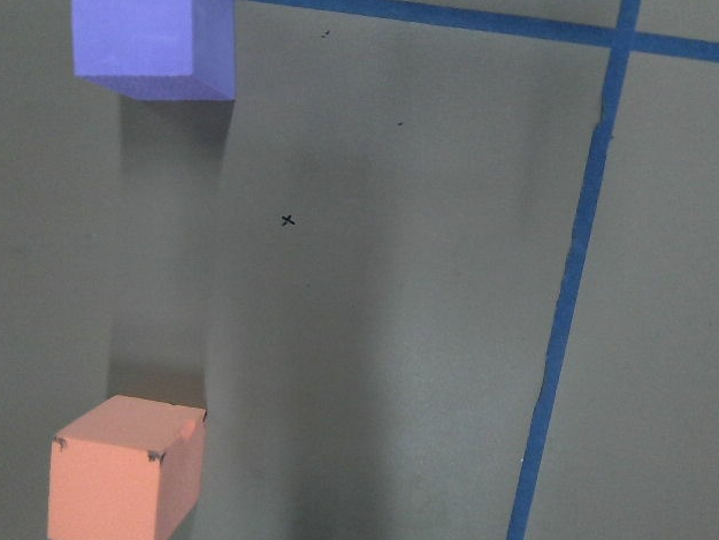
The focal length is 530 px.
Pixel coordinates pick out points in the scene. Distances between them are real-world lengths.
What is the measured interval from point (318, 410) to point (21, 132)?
0.808 ft

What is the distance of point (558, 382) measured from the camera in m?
0.31

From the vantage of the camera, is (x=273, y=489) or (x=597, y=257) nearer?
(x=597, y=257)

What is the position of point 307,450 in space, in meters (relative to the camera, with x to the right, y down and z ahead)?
(-0.032, 0.111, 0.327)

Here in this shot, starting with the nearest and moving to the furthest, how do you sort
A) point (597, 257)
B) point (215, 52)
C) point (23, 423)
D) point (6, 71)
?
point (215, 52), point (597, 257), point (6, 71), point (23, 423)

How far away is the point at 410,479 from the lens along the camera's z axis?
0.32 metres

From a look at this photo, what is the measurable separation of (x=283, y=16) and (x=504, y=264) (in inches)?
7.36

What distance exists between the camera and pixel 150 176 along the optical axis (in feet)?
1.04

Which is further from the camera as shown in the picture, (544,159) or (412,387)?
(412,387)

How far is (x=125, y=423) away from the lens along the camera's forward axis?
0.30 metres

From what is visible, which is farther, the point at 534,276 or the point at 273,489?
the point at 273,489

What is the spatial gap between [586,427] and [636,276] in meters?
0.09

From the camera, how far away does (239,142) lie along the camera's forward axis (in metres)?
0.31

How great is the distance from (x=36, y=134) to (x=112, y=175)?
0.175 ft

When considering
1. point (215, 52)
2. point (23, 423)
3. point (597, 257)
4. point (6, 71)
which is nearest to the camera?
point (215, 52)

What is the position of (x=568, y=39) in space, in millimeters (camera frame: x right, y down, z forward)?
(113, -124, 285)

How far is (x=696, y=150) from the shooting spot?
286 mm

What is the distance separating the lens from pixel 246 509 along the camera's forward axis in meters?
0.34

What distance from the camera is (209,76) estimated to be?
0.27 m

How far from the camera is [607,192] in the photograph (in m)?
0.29

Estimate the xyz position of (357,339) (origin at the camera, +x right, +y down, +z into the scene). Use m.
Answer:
(-0.001, 0.041, 0.316)

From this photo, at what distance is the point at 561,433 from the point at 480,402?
0.05m

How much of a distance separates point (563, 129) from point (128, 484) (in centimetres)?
29.6
